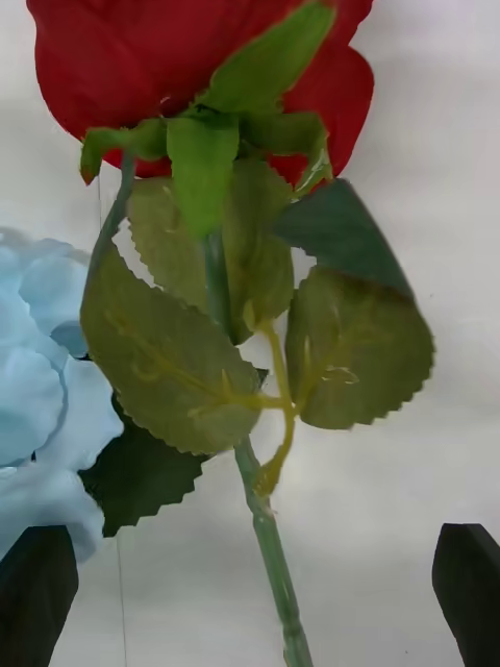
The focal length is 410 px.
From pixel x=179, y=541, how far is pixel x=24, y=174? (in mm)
149

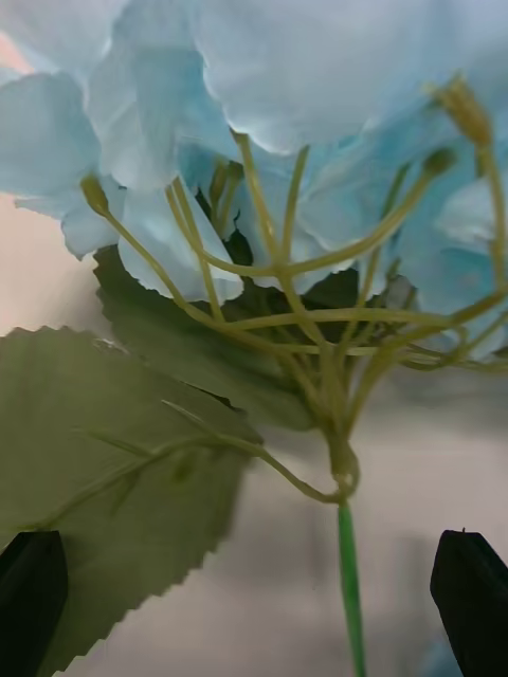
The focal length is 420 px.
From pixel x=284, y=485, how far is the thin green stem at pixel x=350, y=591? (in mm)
40

